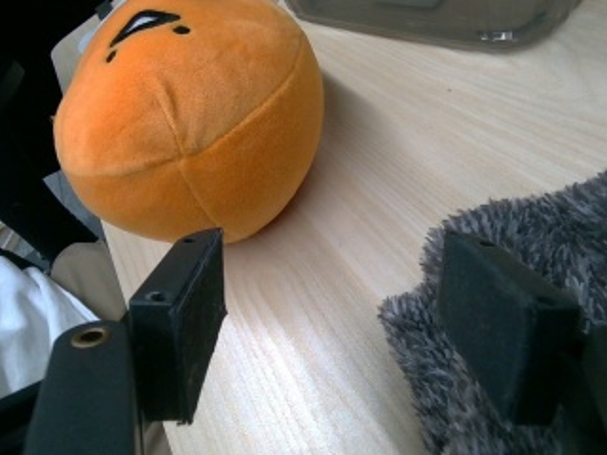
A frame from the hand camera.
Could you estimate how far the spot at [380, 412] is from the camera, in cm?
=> Approx. 14.5 cm
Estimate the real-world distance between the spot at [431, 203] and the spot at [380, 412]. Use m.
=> Approx. 0.090 m
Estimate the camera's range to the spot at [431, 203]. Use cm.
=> Approx. 18.3 cm
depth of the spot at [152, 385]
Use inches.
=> Approx. 2.7 in
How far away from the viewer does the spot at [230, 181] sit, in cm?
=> Approx. 16.3 cm
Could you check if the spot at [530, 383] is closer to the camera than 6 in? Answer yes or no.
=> Yes
